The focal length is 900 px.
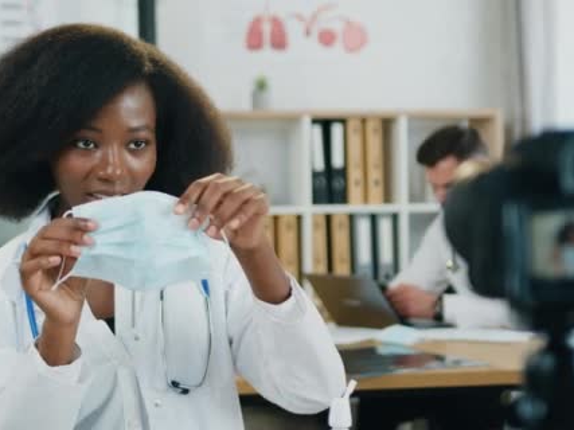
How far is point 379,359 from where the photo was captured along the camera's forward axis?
227 centimetres

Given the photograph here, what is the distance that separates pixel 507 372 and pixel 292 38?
2635mm

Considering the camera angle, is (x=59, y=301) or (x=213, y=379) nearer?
(x=59, y=301)

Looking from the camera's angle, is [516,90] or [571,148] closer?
[571,148]

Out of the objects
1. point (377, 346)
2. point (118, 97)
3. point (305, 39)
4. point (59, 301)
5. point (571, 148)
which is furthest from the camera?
point (305, 39)

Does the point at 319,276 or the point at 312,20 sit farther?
the point at 312,20

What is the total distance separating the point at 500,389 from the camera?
2.17 meters

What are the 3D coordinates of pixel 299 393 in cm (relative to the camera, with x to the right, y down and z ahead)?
(2, 28, 144)

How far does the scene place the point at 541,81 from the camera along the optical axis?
428cm

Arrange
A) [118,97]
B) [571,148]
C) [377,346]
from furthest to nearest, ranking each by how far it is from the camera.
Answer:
[377,346] > [118,97] > [571,148]

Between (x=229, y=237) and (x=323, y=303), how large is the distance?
172 centimetres

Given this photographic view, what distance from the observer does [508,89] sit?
461 cm

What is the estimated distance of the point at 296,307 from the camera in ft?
4.46

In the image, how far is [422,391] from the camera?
2.11m

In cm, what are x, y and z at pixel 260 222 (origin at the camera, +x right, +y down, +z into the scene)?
(-4, 1, 126)

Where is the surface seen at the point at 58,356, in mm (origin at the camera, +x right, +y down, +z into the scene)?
(-319, 198, 1257)

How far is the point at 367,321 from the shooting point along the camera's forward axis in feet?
9.28

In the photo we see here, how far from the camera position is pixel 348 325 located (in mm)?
2896

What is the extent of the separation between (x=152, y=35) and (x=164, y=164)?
177cm

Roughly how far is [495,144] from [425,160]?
758 millimetres

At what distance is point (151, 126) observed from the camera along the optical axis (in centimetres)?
148

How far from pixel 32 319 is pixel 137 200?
285 millimetres

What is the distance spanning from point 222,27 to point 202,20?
0.34 ft
